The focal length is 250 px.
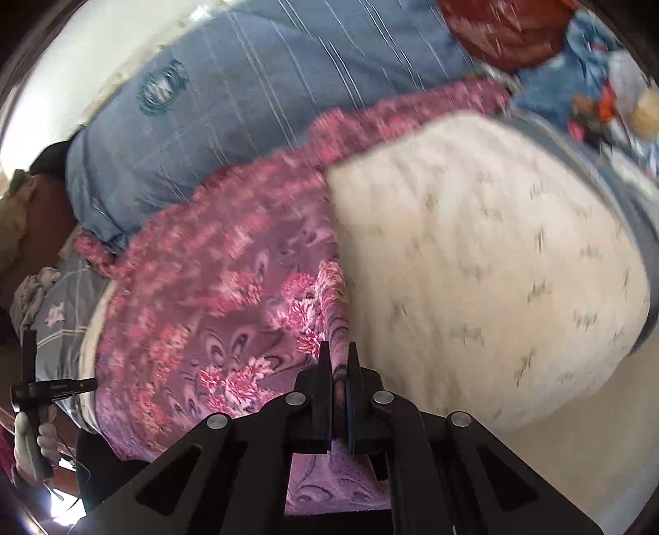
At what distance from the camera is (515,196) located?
17.6cm

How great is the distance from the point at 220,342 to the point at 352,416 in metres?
0.139

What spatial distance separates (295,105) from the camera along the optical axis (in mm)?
410

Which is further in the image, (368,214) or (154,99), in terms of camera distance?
(154,99)

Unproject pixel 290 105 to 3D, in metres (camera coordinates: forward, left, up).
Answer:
(0.410, 0.087, 0.349)

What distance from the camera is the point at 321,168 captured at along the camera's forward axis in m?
0.286

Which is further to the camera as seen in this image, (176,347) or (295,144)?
(295,144)

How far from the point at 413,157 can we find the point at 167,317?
0.323 metres

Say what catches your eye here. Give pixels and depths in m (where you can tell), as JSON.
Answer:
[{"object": "blue checked pillow", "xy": [255, 82], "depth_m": 0.375}, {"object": "red plastic bag", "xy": [506, 32]}]

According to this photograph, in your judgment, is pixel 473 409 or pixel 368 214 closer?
pixel 473 409

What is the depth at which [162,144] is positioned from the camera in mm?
402

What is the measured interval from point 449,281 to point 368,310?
0.059 m

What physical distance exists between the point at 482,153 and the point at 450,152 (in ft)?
0.128

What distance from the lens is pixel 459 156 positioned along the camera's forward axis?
0.231 meters

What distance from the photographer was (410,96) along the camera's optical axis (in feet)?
1.132

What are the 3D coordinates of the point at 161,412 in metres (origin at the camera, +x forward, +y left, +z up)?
(0.161, 0.152, -0.117)

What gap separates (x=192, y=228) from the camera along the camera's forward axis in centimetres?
31.9

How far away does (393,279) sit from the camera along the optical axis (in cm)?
17.5
